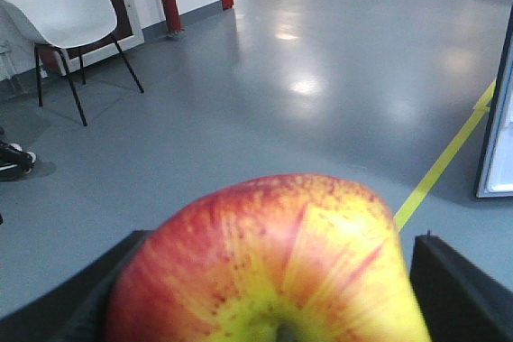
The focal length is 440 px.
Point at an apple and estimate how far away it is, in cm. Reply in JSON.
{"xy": [273, 281], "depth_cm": 8.5}
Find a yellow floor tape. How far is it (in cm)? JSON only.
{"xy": [425, 185], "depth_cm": 193.5}
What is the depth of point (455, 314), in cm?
8.7
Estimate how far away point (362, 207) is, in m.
0.096
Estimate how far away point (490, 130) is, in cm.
159.3
